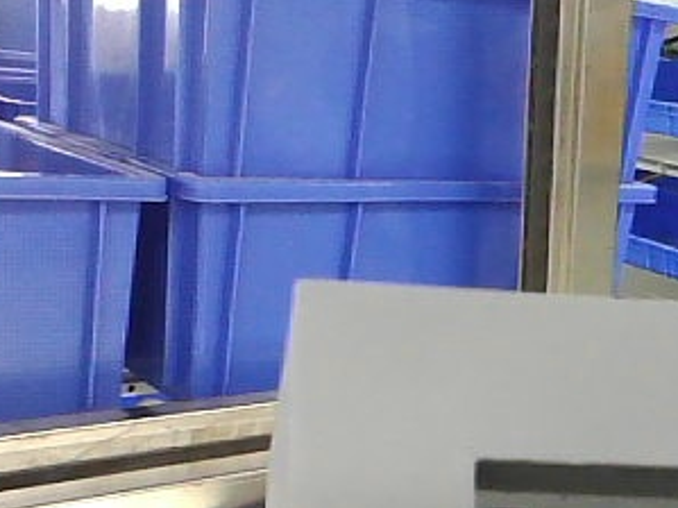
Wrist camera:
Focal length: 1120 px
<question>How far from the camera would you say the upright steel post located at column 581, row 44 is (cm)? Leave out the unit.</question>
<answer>79.5</answer>
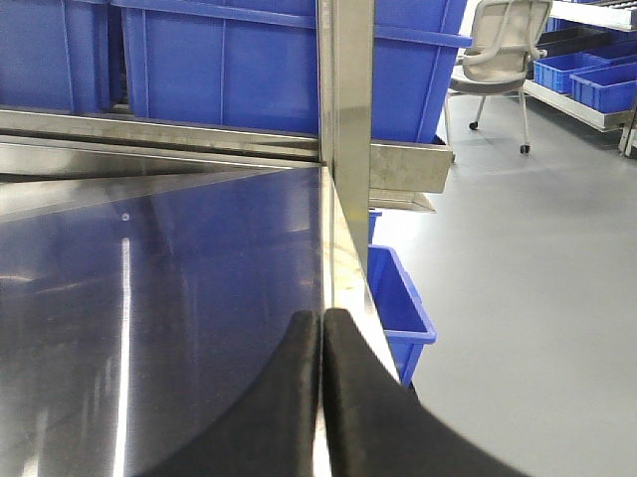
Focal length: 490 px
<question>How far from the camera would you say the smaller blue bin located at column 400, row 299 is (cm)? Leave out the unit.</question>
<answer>117.7</answer>
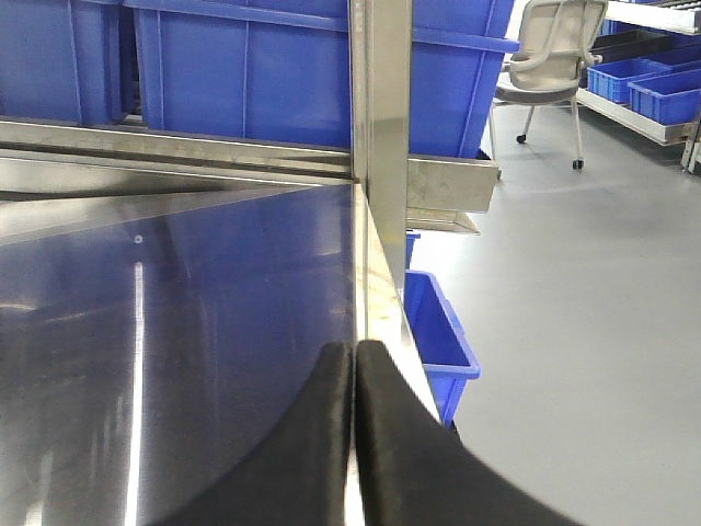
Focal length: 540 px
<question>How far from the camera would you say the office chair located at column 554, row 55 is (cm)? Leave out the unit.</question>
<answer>257.6</answer>
